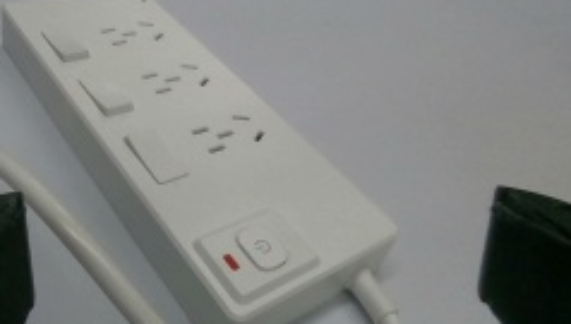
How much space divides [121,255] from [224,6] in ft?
0.78

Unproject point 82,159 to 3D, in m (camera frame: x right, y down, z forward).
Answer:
(-0.090, -0.001, 0.222)

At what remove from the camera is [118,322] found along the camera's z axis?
0.17m

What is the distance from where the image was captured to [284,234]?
7.58 inches

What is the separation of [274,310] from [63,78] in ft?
0.46

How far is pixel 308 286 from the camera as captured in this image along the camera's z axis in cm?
18.5

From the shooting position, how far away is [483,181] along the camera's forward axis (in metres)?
0.30

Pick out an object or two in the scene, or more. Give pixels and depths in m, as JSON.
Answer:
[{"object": "strip", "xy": [197, 152], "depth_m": 0.214}]

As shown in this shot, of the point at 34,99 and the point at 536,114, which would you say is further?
the point at 536,114

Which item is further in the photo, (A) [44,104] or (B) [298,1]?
(B) [298,1]

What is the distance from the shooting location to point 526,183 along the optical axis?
0.31 metres

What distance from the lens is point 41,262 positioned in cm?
18.1

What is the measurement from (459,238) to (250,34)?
0.19 metres

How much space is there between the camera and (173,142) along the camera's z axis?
0.703ft

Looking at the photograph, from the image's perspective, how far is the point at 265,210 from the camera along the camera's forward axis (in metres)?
0.20

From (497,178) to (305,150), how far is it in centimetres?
12.8

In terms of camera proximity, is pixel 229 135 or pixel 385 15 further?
pixel 385 15

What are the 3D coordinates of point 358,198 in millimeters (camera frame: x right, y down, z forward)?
(29, 15, 220)
